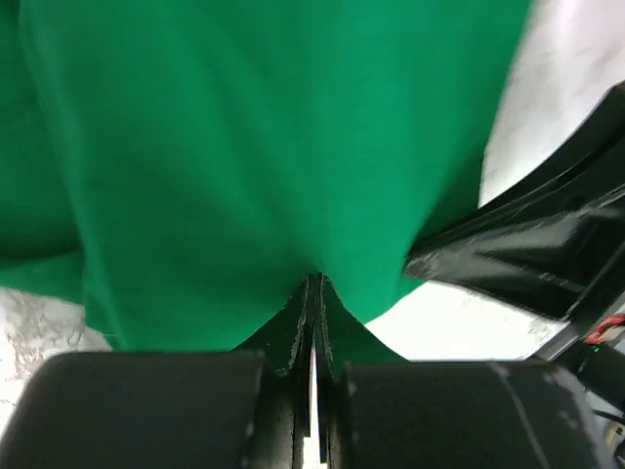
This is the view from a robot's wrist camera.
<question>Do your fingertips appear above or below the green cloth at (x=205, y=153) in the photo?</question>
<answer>The fingertips appear below the green cloth at (x=205, y=153) in the photo.</answer>
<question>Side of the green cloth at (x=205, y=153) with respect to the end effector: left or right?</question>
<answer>Left, as far as I can tell.</answer>
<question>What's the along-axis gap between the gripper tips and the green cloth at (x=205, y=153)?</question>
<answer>Around 38 mm forward.</answer>
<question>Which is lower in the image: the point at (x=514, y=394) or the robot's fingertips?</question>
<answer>In the image, the point at (x=514, y=394) appears lower than the robot's fingertips.</answer>
